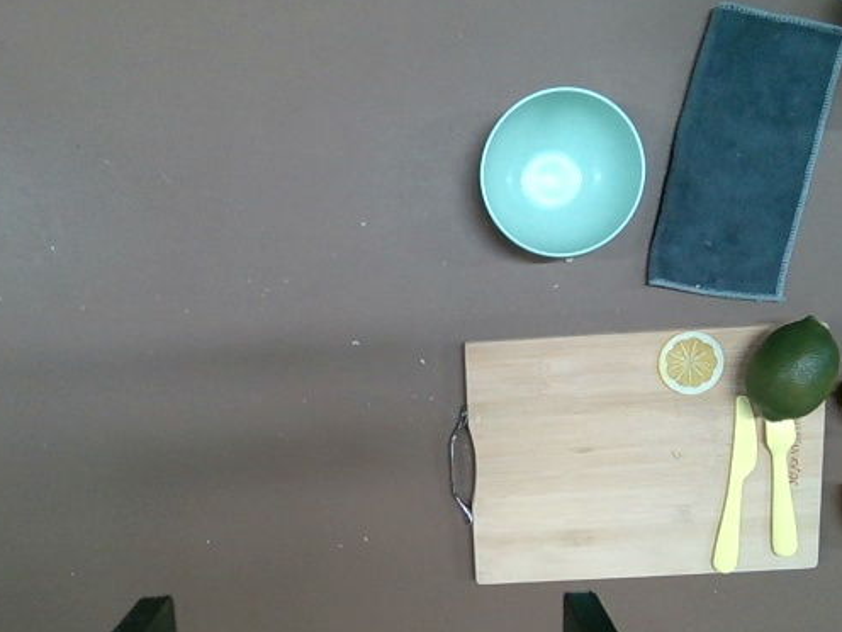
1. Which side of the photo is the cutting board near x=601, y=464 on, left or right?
right
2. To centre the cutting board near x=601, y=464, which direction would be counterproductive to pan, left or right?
left
